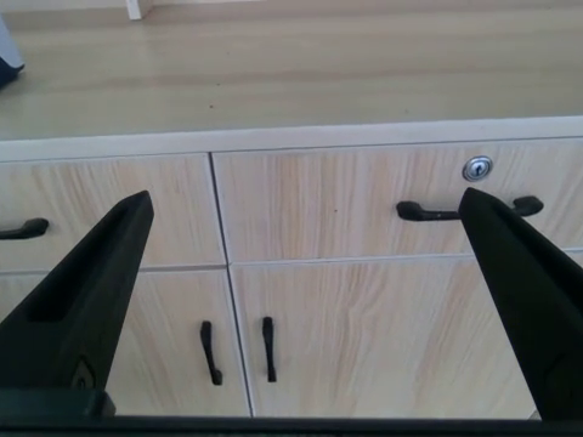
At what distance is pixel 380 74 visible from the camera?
41.8 centimetres

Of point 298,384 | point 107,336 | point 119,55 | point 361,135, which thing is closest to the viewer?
point 107,336

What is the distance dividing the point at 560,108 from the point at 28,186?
47.2 centimetres

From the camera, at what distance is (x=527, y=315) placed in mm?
91

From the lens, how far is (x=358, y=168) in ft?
1.188

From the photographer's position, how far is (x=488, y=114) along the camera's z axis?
34.5 centimetres

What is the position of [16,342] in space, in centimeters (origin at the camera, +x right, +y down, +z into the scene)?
(-4.7, 2.1, 6.7)

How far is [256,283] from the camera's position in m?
0.453

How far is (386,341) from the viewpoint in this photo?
51.9 centimetres

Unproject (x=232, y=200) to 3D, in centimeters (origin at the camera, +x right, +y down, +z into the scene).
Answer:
(-5.5, -1.6, 37.5)

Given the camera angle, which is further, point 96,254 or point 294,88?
point 294,88

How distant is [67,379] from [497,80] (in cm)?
44.5

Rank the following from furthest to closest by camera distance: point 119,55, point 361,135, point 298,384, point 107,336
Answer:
point 298,384 → point 119,55 → point 361,135 → point 107,336

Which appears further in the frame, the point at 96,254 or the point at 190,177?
the point at 190,177

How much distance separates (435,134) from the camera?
13.39 inches

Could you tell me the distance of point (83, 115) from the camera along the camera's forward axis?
35.8cm

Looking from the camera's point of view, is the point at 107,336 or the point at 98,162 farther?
the point at 98,162

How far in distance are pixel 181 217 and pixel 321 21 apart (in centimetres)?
36.4

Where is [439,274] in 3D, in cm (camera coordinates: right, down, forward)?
(16.4, 6.3, 45.2)

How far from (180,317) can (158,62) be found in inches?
11.87

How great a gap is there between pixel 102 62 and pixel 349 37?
30.4 cm

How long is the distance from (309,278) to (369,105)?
198 millimetres

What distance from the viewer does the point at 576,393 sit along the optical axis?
7.5 centimetres
